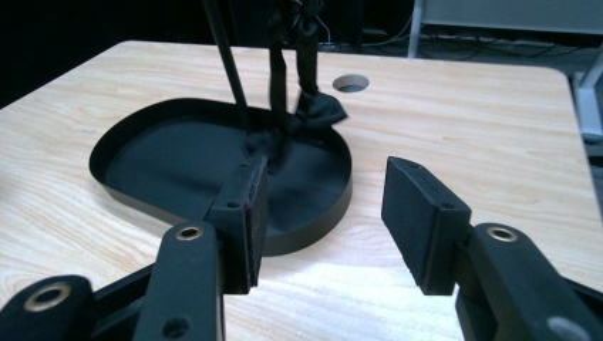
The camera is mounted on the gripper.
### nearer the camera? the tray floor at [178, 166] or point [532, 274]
It looks like point [532, 274] is nearer.

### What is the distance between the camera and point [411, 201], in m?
Maybe 0.09 m.

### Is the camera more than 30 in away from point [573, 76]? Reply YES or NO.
YES

